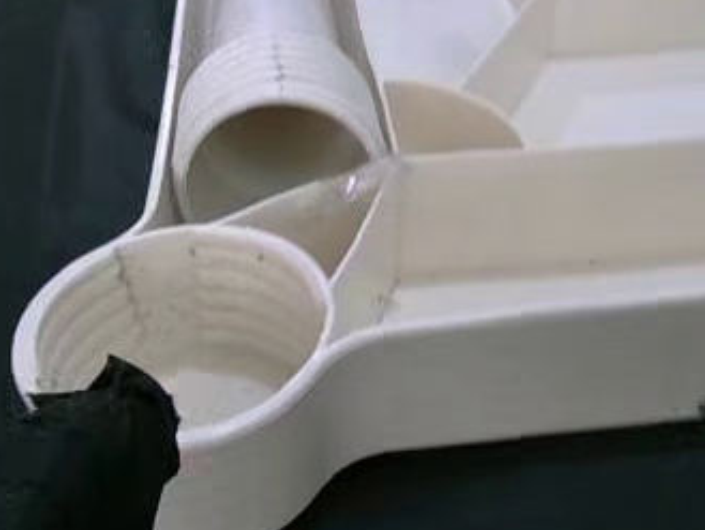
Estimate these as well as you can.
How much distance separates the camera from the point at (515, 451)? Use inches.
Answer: 6.9
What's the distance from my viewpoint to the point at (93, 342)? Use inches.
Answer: 6.6
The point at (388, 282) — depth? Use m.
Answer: 0.203
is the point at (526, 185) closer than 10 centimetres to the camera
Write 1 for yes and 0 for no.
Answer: 0
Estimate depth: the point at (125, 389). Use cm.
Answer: 9.4
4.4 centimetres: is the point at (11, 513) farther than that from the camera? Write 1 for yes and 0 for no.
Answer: 1
